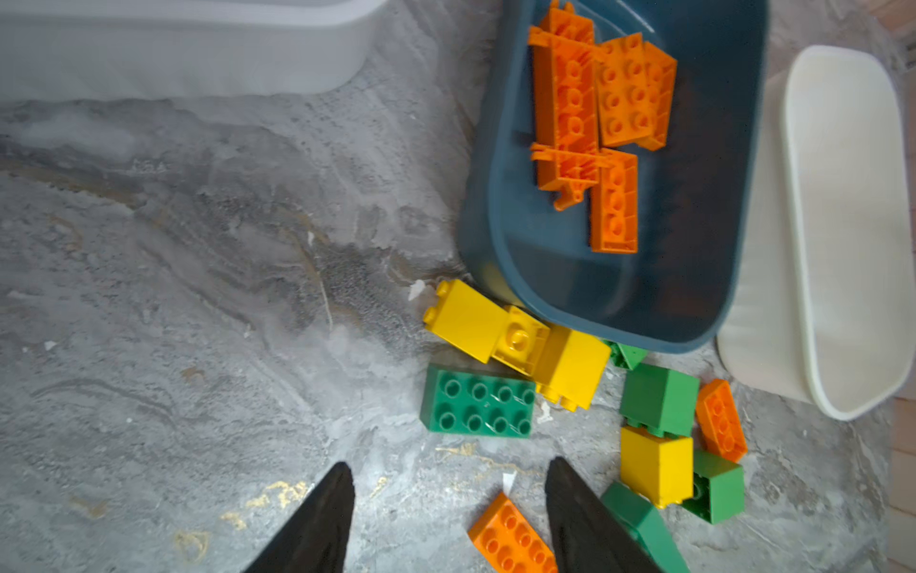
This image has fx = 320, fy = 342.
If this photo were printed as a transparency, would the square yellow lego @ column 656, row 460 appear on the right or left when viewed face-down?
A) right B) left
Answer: B
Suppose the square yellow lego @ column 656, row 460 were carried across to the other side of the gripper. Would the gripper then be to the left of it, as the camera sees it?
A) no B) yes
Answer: A
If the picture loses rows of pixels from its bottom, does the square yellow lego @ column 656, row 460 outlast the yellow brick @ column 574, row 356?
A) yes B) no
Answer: B
